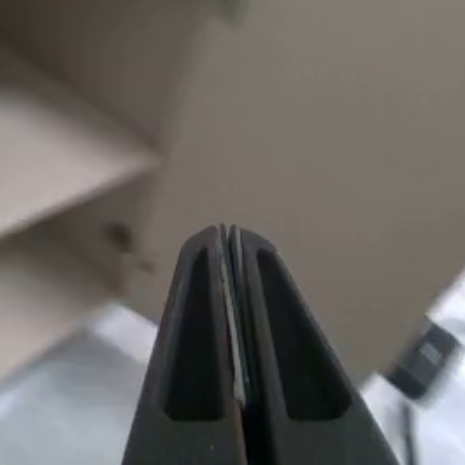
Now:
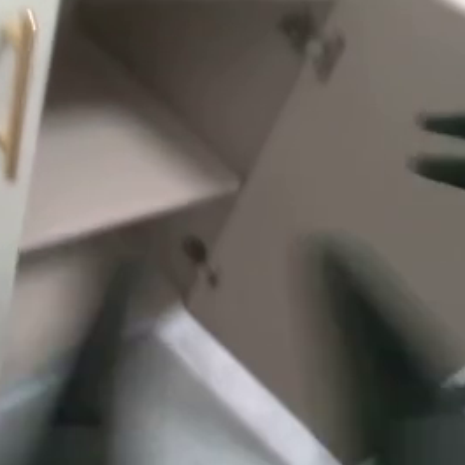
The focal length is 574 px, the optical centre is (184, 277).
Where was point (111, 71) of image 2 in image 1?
out of view
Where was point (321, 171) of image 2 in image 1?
[246, 126]
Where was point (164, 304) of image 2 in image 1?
[94, 301]
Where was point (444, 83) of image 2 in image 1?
[368, 5]
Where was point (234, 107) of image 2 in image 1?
[137, 70]
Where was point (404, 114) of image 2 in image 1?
[328, 48]
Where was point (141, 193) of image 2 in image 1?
[46, 184]
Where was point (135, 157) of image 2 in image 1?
[34, 142]
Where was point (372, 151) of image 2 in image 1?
[299, 96]
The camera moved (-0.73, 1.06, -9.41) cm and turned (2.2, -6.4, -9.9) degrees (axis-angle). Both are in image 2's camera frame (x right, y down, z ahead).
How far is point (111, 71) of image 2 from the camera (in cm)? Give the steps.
In image 1: out of view, so can't triangulate
Depth by eye ≈ 94.6 cm
